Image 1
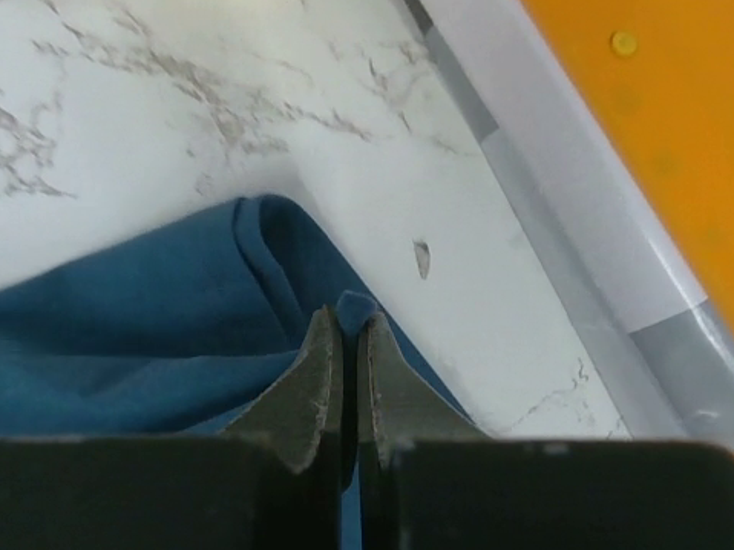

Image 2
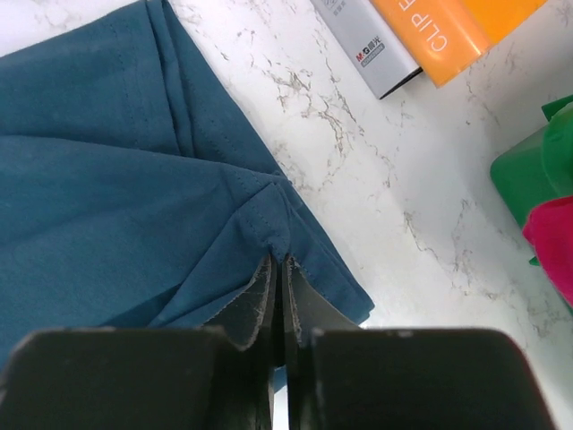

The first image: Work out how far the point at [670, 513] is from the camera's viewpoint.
1.3 inches.

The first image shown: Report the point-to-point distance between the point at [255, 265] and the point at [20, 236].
3.1 inches.

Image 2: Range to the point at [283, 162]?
6.6 inches.

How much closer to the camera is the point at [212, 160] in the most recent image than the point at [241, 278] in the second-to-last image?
1.2 inches.

